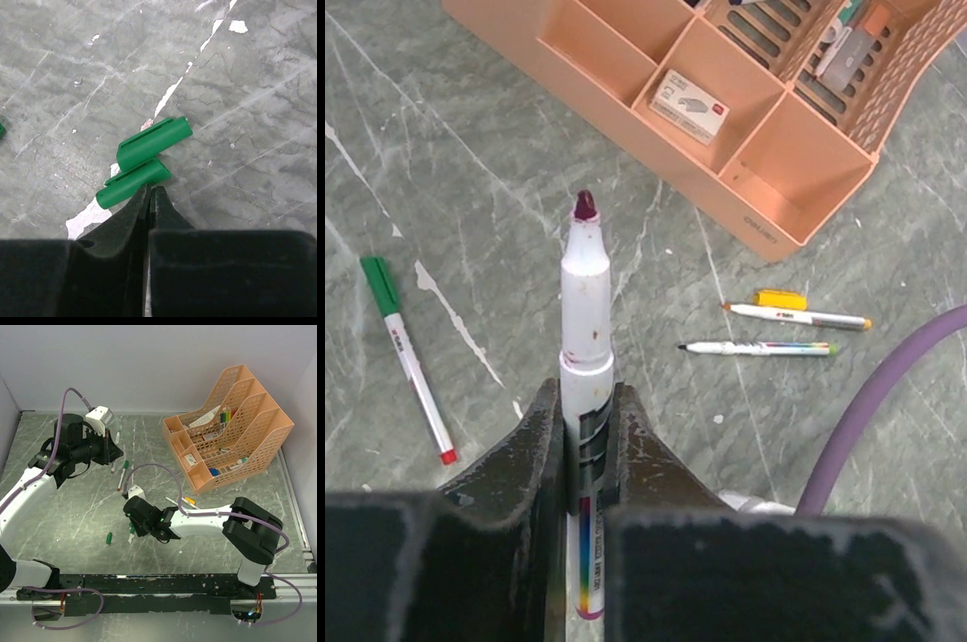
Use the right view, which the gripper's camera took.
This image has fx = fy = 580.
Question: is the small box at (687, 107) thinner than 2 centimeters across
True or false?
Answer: False.

